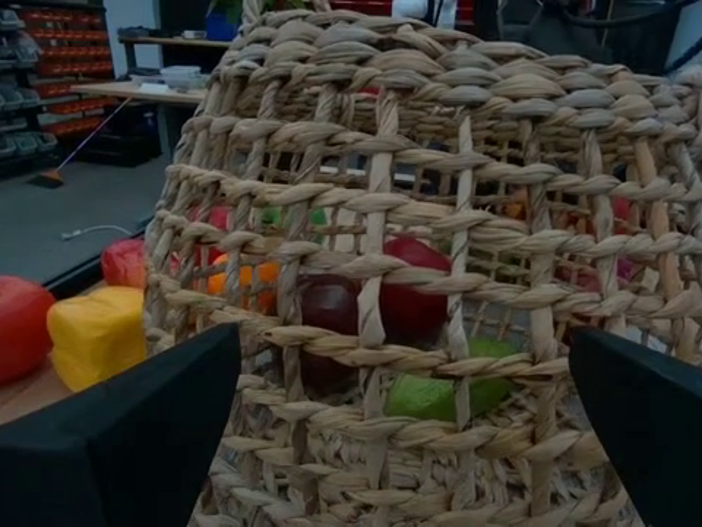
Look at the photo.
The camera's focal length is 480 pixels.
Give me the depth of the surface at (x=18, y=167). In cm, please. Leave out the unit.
382.4
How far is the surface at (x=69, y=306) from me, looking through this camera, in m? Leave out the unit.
0.323
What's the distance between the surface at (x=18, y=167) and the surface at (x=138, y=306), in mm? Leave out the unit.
4350
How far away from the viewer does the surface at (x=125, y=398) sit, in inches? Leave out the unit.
2.7
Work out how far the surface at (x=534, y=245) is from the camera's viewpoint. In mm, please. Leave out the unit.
119
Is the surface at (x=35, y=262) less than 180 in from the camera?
yep
